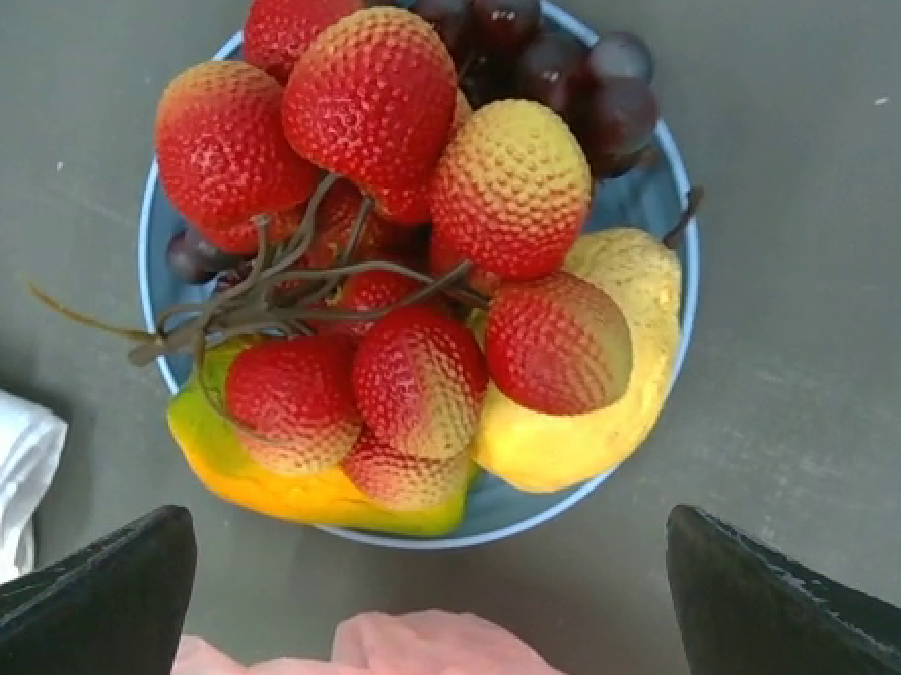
L/R offset to the light blue plate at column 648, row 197 from the tips? (Unit: centimetres) Answer: 7.3 cm to the right to line up with the light blue plate.
Determine whether the yellow fruit at column 540, row 451 is positioned to the right of the gripper in the frame. Write 1 for yes and 0 for no. Answer: 1
What distance is the bumpy fruit at column 514, row 185 from the robot's fingertips? (Unit: centimetres) Answer: It's 7.5 cm.
How far does the hand have to reach forward to get level with the light blue plate? (Unit: centimetres) Answer: It's 15.2 cm.
Could you estimate how far the yellow fruit at column 540, row 451 is from the camera? (Unit: centimetres) Answer: Somewhere near 23.8 cm.
